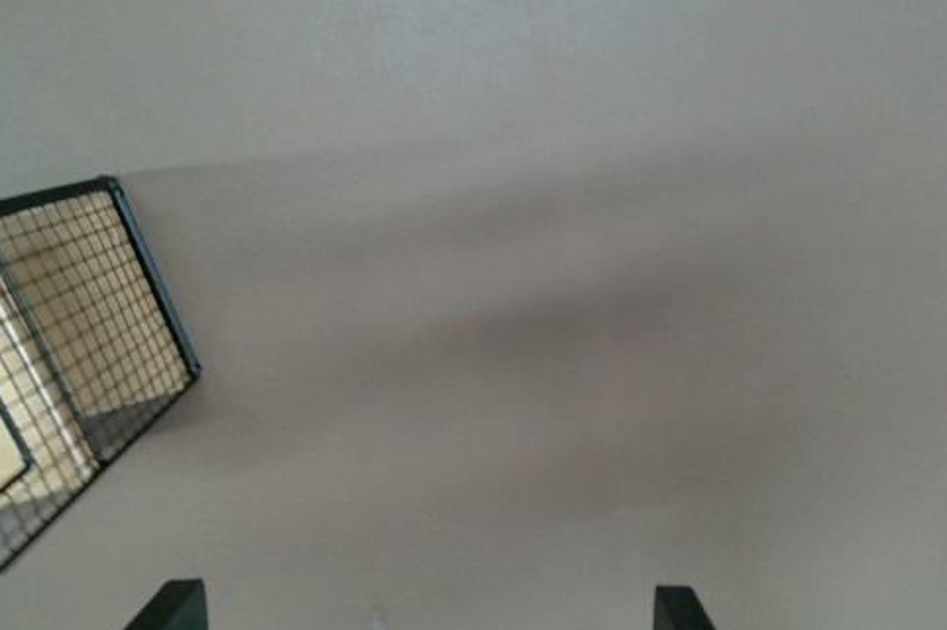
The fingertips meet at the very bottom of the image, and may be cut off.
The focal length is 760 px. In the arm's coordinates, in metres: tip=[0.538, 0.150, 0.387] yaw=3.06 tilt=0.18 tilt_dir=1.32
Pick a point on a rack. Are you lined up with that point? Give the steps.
Rack: pixel (42, 366)
Going straight down, the gripper lands at: (483, 254)
Error right in the picture ≈ -0.236 m
Error up in the picture ≈ -0.031 m
Picture right, in the arm's axes = (cos(yaw), sin(yaw)) = (cos(3.06), sin(3.06)) = (-0.997, 0.082)
Picture up, in the arm's axes = (-sin(yaw), cos(yaw)) = (-0.082, -0.997)
Move = error right * picture right + error up * picture up = -0.236 * (-0.997, 0.082) + (-0.031) * (-0.082, -0.997) = (0.238, 0.012) m
Target = tip + move = (0.538, 0.150) + (0.238, 0.012) = (0.776, 0.162) m
Distance to move = sqrt(0.238^2 + 0.012^2) = 0.238 m
Lined up (within 0.02 m)? 0.238 >= 0.02, so no
